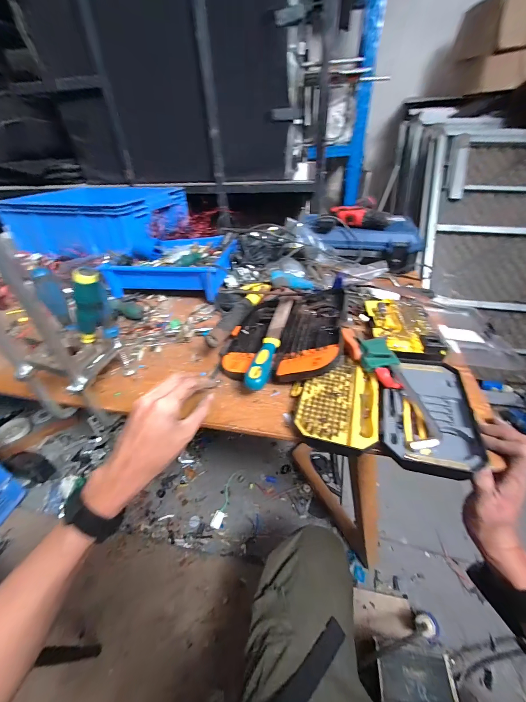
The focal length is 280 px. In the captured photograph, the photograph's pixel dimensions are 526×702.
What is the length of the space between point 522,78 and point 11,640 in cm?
256.9

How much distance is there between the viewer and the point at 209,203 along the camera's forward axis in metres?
1.100

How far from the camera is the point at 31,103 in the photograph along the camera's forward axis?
1324 mm

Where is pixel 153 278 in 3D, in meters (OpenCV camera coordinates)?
(-0.270, -0.179, 0.682)

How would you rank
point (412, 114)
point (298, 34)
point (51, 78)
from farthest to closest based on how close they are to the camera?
point (412, 114)
point (51, 78)
point (298, 34)

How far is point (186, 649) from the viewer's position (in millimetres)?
698

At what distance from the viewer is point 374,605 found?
742 millimetres

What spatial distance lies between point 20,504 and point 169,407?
3.759 feet

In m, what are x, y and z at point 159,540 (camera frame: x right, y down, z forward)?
(-0.343, 0.627, 0.913)

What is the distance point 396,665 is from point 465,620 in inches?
11.76

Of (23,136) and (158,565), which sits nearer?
(158,565)

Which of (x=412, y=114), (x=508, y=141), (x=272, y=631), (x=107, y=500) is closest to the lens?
(x=107, y=500)

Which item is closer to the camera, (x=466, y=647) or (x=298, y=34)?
(x=466, y=647)

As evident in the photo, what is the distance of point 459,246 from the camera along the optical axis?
1459mm

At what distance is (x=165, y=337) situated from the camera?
22.11 inches

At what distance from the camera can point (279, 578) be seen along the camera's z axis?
1.815ft

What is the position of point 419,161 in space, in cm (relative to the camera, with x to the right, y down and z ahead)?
(86.4, -104.7, 152.1)

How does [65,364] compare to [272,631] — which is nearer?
[65,364]

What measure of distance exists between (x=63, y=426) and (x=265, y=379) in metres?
1.274

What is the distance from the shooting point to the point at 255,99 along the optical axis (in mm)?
909

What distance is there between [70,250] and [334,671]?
1155 mm

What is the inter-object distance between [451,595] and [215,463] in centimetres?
83.1

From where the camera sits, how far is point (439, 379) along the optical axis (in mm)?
409
